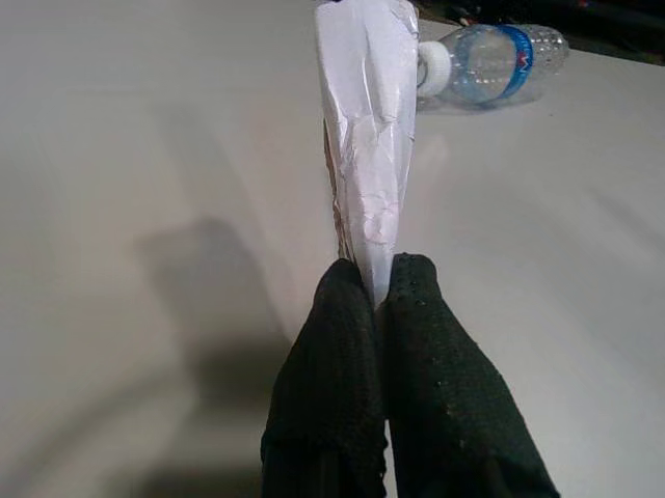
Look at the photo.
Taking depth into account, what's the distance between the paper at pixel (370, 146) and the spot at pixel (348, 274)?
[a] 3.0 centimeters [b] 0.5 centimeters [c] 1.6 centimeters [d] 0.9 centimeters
[a]
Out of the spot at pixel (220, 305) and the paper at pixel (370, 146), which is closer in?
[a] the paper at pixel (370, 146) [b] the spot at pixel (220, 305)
[a]
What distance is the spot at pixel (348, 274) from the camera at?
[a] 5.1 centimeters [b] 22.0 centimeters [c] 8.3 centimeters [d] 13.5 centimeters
[c]
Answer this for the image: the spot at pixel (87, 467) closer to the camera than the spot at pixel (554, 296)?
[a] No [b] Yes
[b]
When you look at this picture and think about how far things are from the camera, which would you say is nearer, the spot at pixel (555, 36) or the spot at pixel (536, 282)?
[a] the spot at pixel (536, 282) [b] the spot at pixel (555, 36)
[a]
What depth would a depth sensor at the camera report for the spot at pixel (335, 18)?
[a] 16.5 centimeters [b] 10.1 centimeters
[b]
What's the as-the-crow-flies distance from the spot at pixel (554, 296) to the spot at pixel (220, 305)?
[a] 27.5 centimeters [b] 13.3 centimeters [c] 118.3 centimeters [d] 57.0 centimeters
[b]
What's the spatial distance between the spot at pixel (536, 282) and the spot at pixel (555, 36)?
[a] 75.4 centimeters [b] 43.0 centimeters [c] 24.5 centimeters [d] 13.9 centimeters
[c]
